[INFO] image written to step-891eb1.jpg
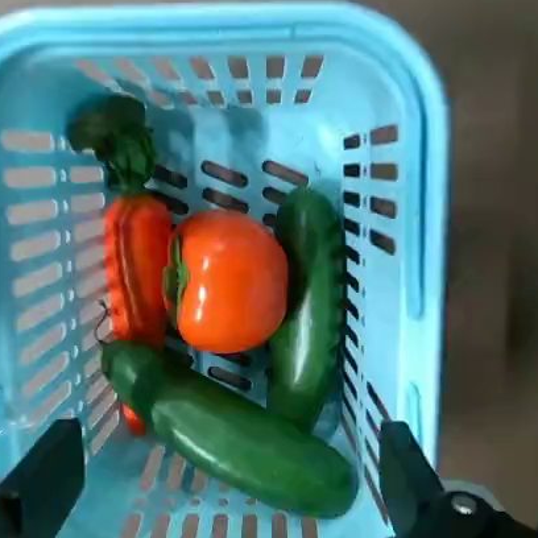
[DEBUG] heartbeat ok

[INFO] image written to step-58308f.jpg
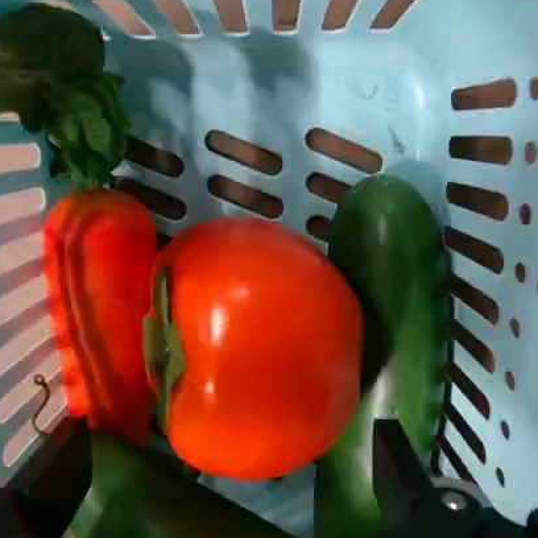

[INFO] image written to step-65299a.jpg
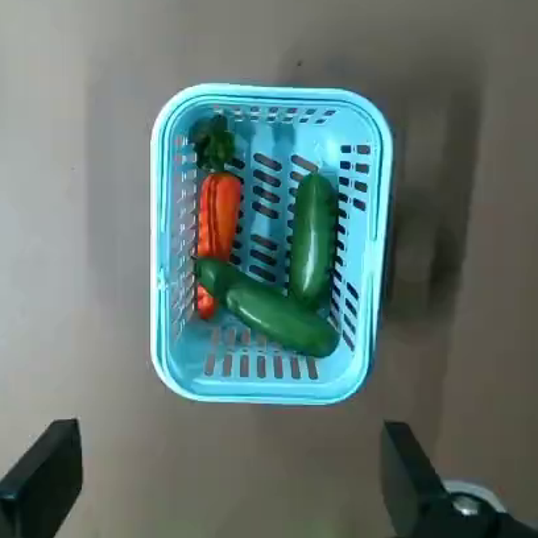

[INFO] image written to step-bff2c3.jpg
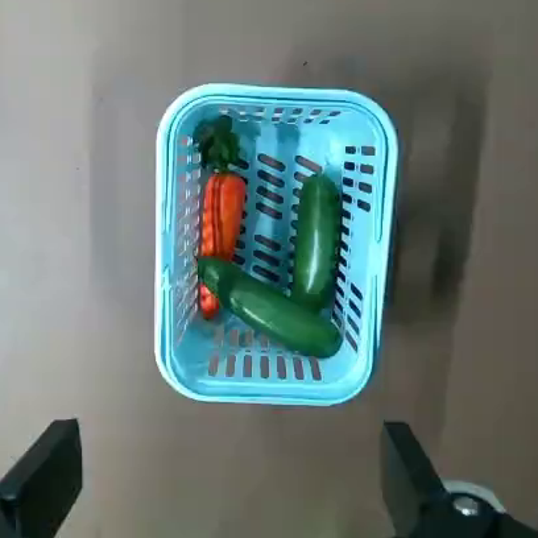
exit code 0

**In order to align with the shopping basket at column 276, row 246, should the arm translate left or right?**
Right.

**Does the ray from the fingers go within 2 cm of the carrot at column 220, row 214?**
No.

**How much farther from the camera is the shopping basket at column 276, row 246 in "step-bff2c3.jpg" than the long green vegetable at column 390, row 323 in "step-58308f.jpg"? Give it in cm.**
40.2 cm.

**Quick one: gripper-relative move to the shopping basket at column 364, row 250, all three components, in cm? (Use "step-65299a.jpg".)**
Right by 9.8 cm; up by 1.6 cm; forward by 30.4 cm.

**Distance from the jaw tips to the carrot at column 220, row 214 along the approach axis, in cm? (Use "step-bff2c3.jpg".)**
Roughly 39.0 cm.

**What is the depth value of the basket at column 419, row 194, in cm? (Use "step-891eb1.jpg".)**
Roughly 19.7 cm.

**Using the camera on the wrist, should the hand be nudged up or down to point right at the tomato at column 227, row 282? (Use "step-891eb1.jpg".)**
Up.

